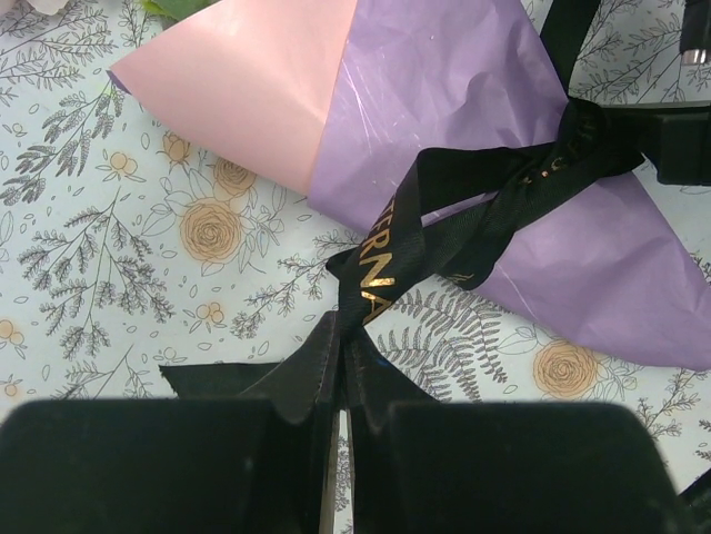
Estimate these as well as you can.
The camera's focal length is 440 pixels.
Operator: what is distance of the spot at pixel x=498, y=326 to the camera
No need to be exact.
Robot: 0.27 m
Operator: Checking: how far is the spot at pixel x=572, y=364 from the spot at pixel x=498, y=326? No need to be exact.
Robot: 0.05 m
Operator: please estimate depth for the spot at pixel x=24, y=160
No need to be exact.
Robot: 0.27 m
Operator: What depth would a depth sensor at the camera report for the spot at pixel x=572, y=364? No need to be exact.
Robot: 0.27 m
